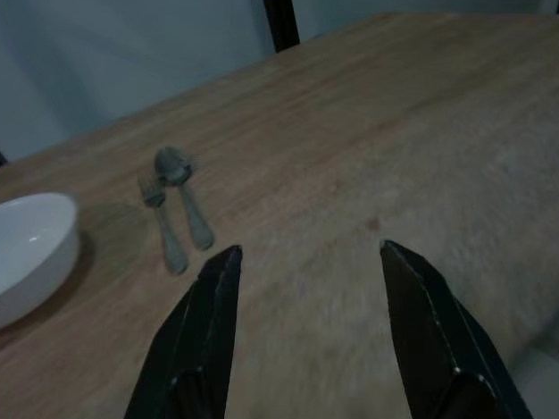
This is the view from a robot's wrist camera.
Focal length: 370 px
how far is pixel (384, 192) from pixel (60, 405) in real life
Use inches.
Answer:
10.7
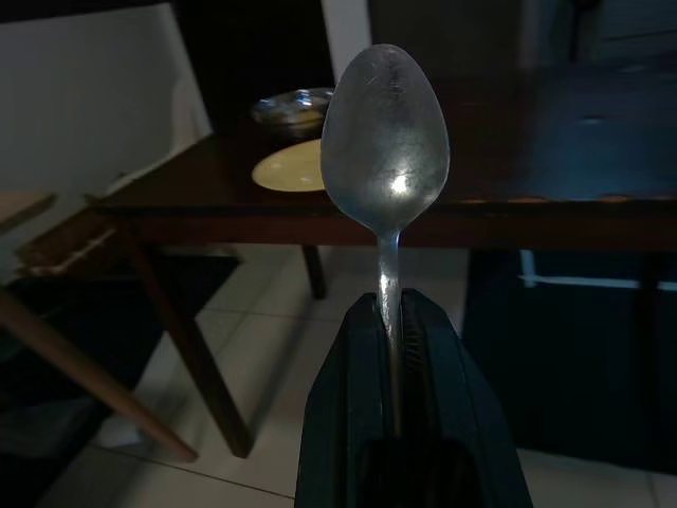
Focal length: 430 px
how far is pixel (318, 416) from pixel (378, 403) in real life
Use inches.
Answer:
0.4
